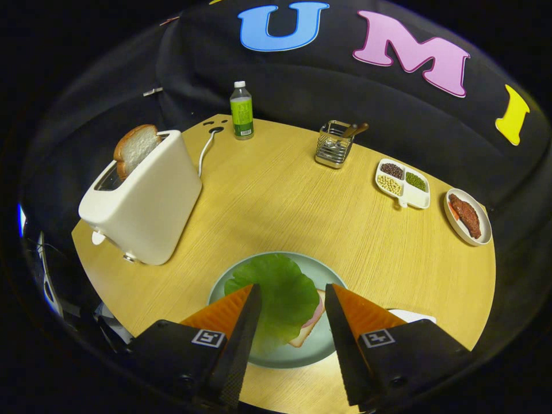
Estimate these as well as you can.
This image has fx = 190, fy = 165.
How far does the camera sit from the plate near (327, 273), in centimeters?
24.6 centimeters, roughly.
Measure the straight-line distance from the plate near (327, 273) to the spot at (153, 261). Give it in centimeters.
About 28.5 centimeters apart.
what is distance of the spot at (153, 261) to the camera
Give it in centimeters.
Its depth is about 25.9 centimeters.
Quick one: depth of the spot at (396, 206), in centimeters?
Roughly 36.1 centimeters from the viewpoint.
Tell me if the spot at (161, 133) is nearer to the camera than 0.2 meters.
Nope
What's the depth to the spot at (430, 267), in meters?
About 0.254 meters from the camera.
